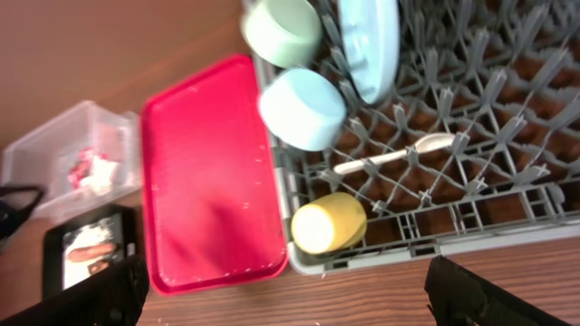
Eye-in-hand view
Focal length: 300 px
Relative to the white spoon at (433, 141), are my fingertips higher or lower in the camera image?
The fingertips are lower in the camera image.
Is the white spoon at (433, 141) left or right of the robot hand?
Going by the photo, right.
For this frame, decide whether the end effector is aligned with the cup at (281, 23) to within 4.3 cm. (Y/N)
N
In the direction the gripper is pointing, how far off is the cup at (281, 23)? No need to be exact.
Roughly 15 in.
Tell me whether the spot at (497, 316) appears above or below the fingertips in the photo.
The spot at (497, 316) appears below the fingertips in the photo.
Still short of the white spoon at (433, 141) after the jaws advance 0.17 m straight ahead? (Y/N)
Y
